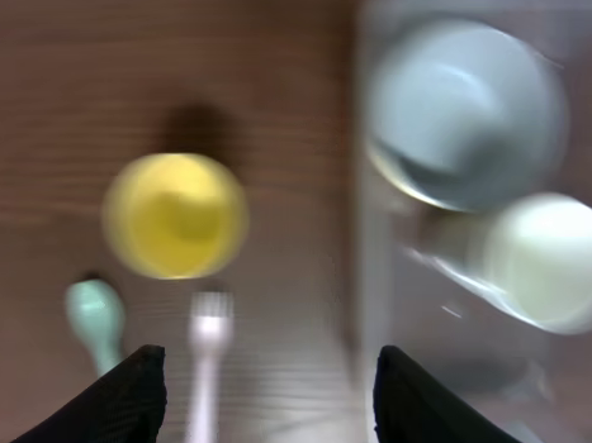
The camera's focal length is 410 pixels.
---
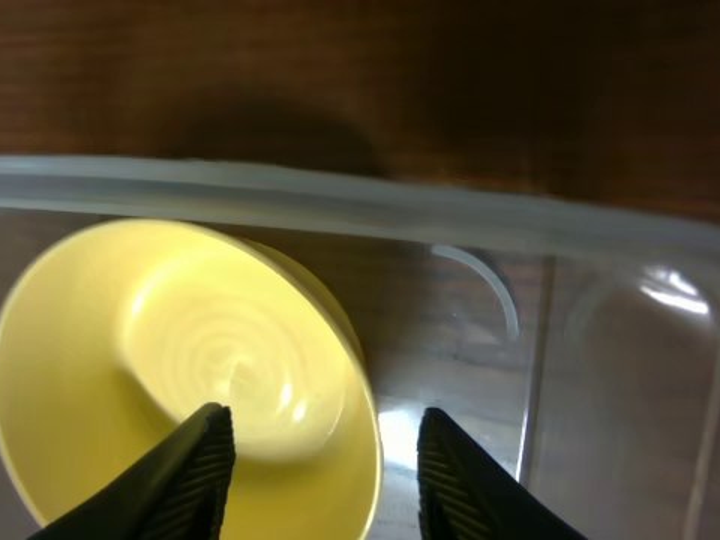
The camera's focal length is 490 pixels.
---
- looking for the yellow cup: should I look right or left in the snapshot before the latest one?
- left
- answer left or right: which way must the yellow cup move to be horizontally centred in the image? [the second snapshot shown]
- right
